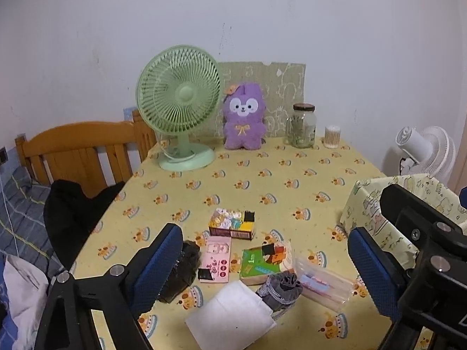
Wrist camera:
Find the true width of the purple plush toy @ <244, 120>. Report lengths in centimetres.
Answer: ~12.8cm.
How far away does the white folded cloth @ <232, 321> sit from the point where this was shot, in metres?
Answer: ~0.181m.
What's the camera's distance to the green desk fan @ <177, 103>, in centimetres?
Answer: ~44.2cm.
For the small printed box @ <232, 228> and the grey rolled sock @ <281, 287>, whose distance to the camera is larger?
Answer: The small printed box.
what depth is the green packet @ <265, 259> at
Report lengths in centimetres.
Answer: ~26.9cm.
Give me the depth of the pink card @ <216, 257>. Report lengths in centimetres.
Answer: ~29.5cm.
